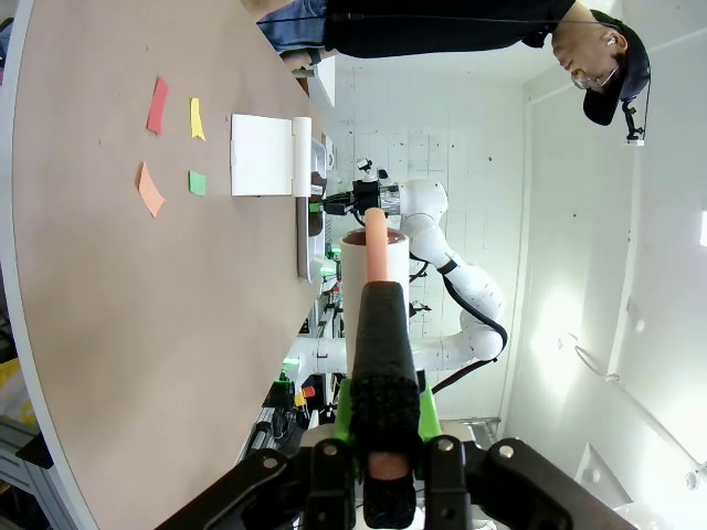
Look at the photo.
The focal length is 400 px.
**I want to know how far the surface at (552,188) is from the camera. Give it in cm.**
319.0 cm

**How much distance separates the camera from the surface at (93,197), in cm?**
21.3 cm

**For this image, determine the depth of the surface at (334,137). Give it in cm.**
388.0 cm

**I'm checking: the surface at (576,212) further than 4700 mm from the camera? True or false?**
false

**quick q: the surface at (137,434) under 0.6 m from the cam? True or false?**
true

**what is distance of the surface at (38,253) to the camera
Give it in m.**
0.166 m

